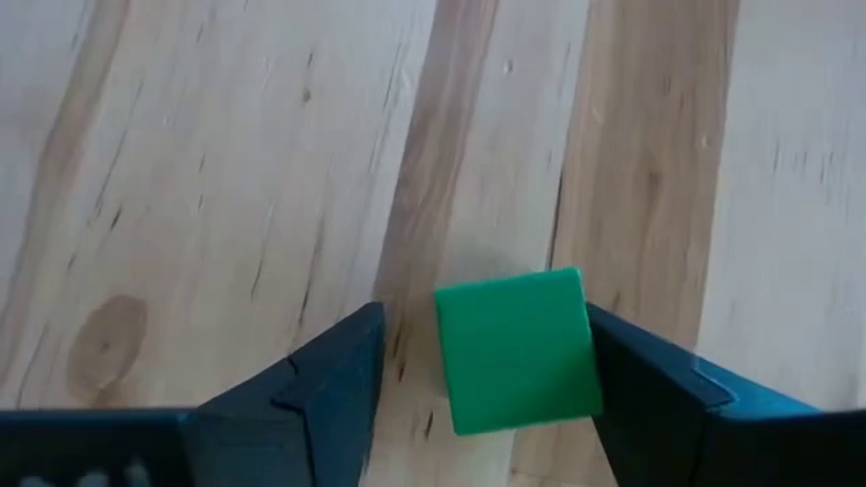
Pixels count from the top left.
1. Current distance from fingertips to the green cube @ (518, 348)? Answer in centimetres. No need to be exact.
2
